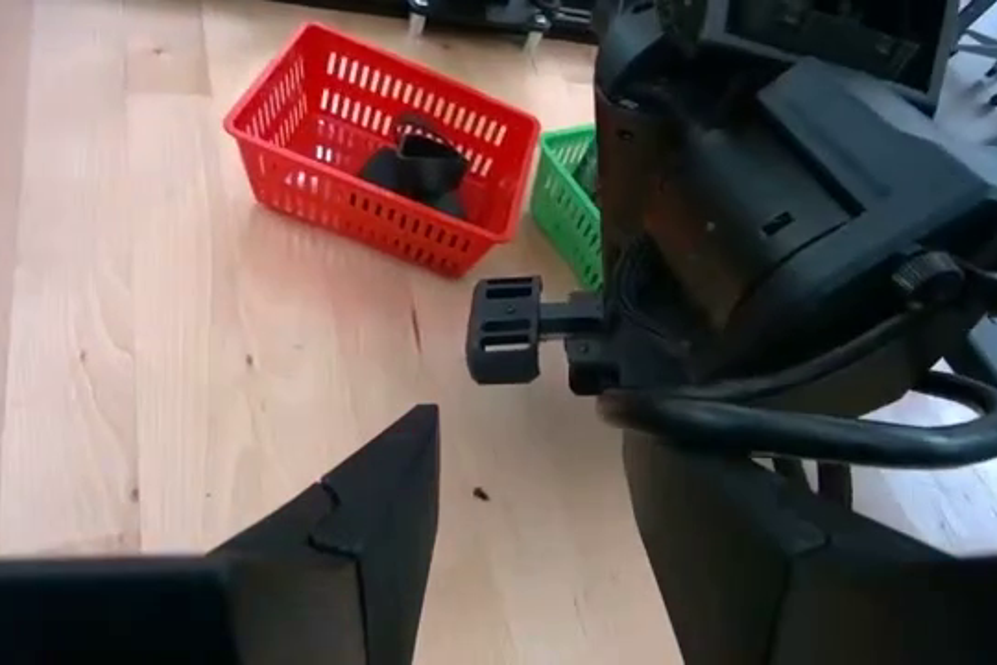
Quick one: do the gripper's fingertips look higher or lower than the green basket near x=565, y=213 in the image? The gripper's fingertips are lower in the image.
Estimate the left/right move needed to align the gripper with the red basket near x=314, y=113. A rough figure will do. I'd say 12 centimetres to the left.
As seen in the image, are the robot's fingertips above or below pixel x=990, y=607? In the image, the robot's fingertips are above pixel x=990, y=607.
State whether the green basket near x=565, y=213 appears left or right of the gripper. Right.
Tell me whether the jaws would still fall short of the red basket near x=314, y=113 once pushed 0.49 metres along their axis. no
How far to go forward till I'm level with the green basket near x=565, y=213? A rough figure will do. Approximately 29 centimetres.
